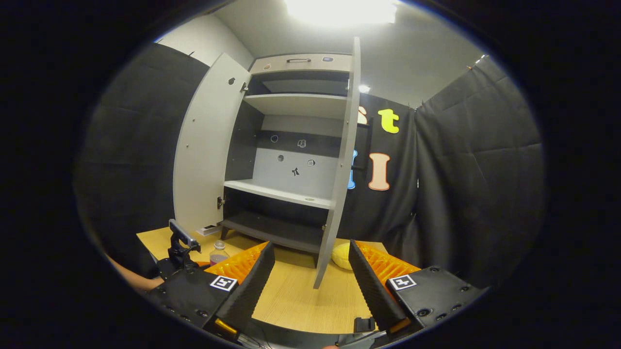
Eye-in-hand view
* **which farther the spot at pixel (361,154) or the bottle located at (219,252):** The spot at pixel (361,154)
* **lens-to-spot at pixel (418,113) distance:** 102.4 cm
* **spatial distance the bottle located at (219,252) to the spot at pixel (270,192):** 38.5 cm
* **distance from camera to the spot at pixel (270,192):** 61.4 cm
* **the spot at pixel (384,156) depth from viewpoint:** 108.6 cm
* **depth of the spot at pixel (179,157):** 35.2 cm
